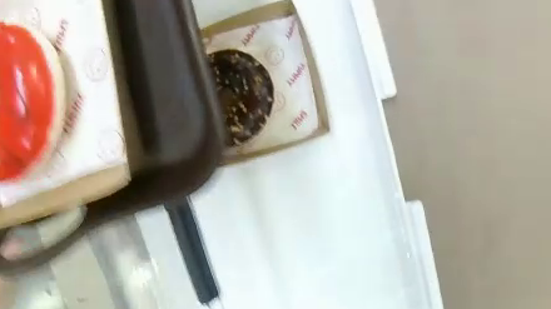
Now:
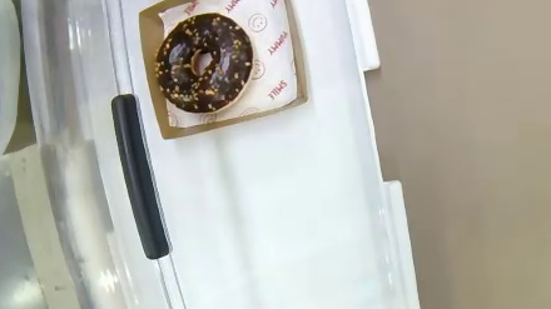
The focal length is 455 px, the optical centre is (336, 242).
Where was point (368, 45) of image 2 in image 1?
[384, 75]
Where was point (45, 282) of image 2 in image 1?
[67, 294]
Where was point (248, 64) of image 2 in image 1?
[270, 99]
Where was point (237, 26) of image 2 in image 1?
[256, 62]
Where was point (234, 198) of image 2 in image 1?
[265, 224]
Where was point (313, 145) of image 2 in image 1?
[337, 171]
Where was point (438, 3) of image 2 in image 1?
[448, 26]
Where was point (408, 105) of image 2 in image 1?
[425, 128]
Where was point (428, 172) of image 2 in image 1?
[447, 189]
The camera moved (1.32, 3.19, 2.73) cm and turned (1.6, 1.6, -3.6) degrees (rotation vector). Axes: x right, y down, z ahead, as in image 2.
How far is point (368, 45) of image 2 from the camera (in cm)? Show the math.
Same point in image 1: (384, 75)
Lens distortion: too large to triangulate
Depth by eye: about 35.8 cm
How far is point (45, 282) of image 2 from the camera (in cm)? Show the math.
Same point in image 1: (67, 294)
Lens distortion: too large to triangulate
Depth by eye: about 153.2 cm
